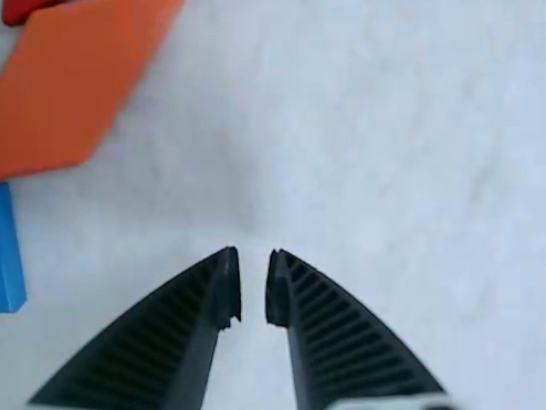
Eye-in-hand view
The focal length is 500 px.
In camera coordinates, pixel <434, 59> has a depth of 5.1 inches.
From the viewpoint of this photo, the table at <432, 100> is 5.2 inches away.
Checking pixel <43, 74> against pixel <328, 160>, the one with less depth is pixel <43, 74>.
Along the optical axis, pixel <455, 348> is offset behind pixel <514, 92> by 0.9 inches.
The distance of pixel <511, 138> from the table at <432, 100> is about 1.0 inches.
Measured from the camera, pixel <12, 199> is 5.2 inches away.
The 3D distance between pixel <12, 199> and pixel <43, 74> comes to 1.5 inches.
